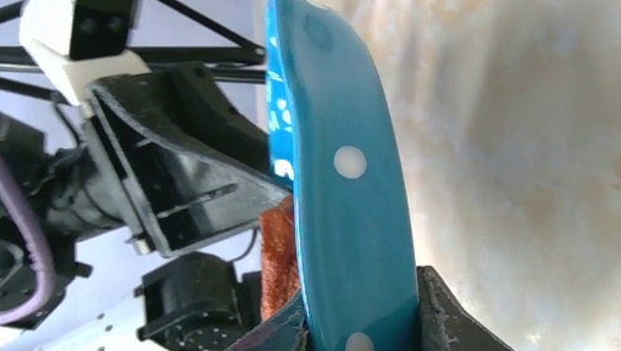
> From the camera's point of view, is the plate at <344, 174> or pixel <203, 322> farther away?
pixel <203, 322>
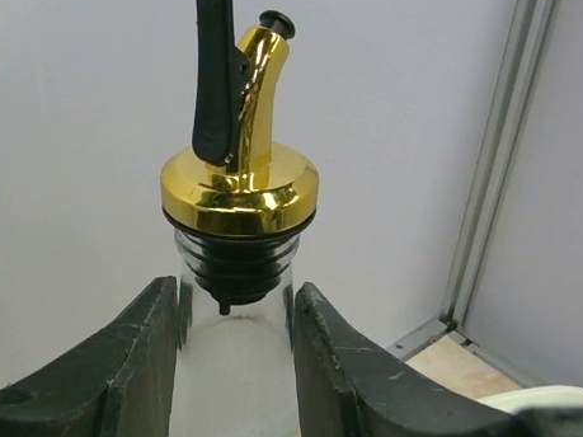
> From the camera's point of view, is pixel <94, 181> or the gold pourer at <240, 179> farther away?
pixel <94, 181>
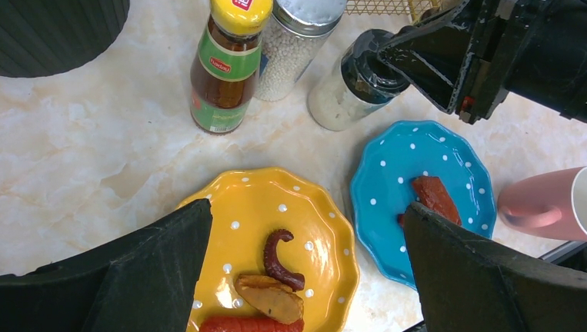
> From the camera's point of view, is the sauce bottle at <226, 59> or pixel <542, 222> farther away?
pixel <542, 222>
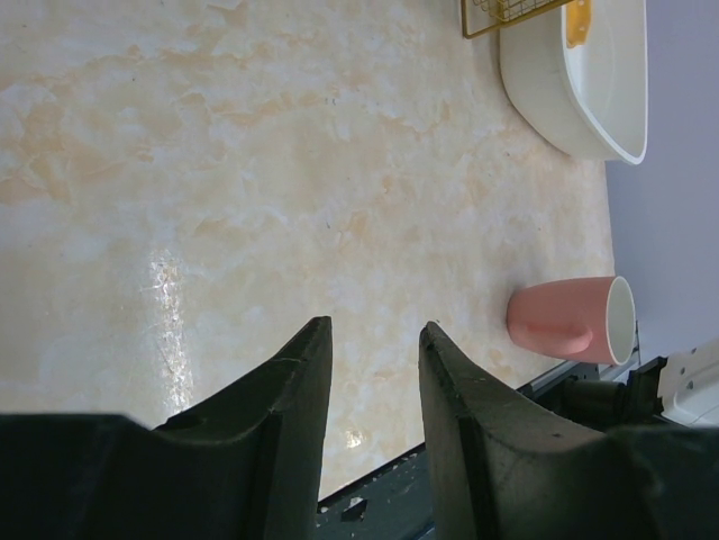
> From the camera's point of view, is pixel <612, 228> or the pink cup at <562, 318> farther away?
pixel <612, 228>
